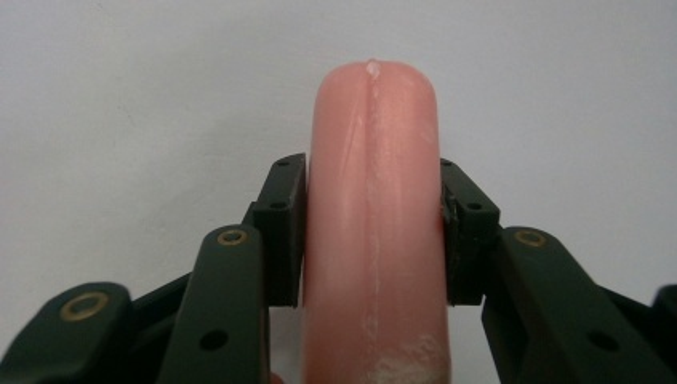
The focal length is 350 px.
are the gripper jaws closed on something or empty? closed on an object
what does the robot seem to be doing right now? gripping a pink rounded object
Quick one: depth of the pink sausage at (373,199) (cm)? 7.8cm from the camera.
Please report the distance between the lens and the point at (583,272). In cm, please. It's 6.5cm away.
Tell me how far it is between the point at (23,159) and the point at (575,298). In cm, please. The distance is about 16.1cm.
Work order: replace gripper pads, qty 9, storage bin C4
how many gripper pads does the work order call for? 9 pads
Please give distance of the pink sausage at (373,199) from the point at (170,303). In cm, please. roughly 4.8cm
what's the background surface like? It's a plain, smooth, whitish-grey surface.
